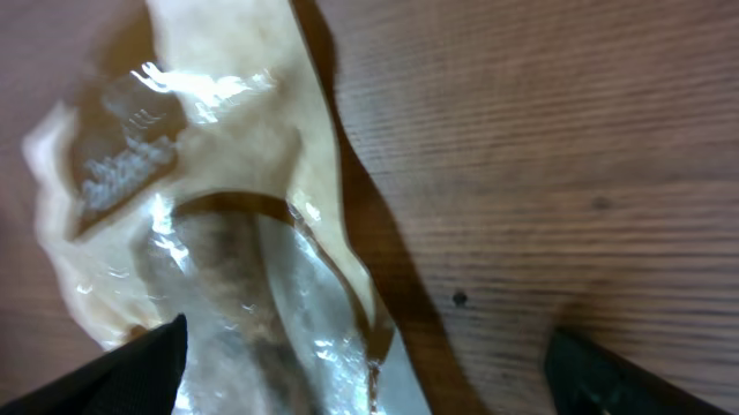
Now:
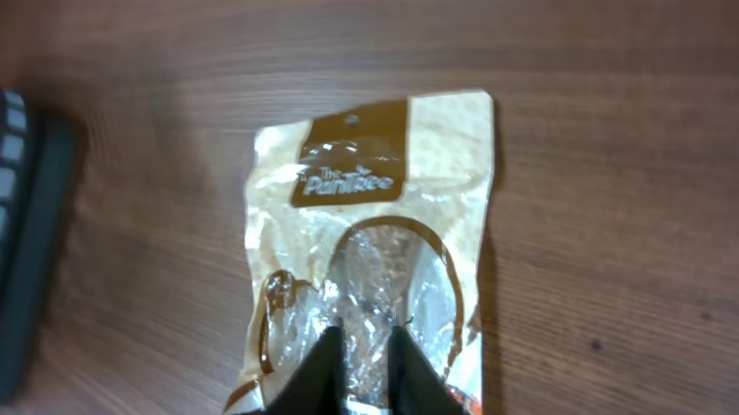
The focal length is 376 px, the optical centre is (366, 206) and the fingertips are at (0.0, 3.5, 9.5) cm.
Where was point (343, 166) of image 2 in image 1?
[112, 147]
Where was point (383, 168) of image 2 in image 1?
[155, 124]
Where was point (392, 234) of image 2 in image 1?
[194, 233]
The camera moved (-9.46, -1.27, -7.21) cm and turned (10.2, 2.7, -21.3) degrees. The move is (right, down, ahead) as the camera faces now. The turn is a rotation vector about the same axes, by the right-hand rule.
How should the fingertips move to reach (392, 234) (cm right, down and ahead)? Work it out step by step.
Match in image 1: (194, 233)
Lens distortion: small
Without the rotation = (194, 233) rotated by (-10.2, -2.7, 21.3) degrees = (159, 231)
Shift in x = 159 - 392 = -233 px
Pixels from centre = 159 - 366 = -207 px
Depth = (focal length × move right - pixels from centre × move ahead) / shift = (376 × (-9.46) - (-207) × (-7.21)) / (-233) = (-3556.96 - 1492.47) / (-233) = -5049.43 / (-233) = 21.7 cm
Right of the camera = (x - centre x) × depth / focal length = (392 - 366) × 21.7 / 376 = 1.5 cm
Down from the camera = (y - centre y) × depth / focal length = (234 - 206) × 21.7 / 376 = 1.6 cm
From the fingertips = (right, down, depth) - fingertips = (1.5, 1.6, 21.7) - (0.0, 3.5, 9.5) = (1.5, -1.9, 12.2) cm
Between the fingers? no
